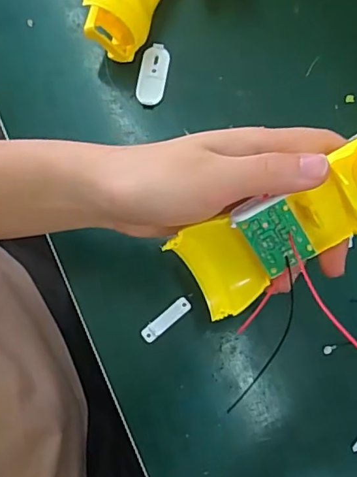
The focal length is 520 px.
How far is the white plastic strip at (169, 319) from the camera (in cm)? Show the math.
Edge pixels: (143, 339), (188, 300)
True size ≈ 4.0 cm
Size in pixels = sqrt((188 - 143)^2 + (339 - 300)^2) = 60 px
Distance from the camera = focal length * true size / size in pixels = 520 * 4.0 / 60 = 34.7 cm
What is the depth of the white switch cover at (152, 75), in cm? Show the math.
Edge pixels: (159, 43), (146, 106)
True size ≈ 4.8 cm
Size in pixels = sqrt((159 - 146)^2 + (106 - 43)^2) = 64 px
Distance from the camera = focal length * true size / size in pixels = 520 * 4.8 / 64 = 39.0 cm
